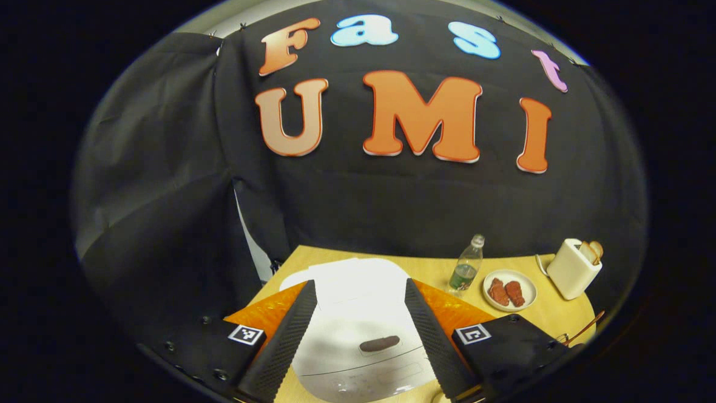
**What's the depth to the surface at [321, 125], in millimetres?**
573

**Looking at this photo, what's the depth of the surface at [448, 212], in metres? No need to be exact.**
0.60

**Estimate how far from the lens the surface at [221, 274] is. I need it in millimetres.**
690

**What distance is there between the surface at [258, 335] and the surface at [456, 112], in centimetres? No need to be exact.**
63

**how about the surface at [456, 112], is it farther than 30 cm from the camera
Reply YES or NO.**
YES.

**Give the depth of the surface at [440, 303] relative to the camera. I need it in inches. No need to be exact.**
4

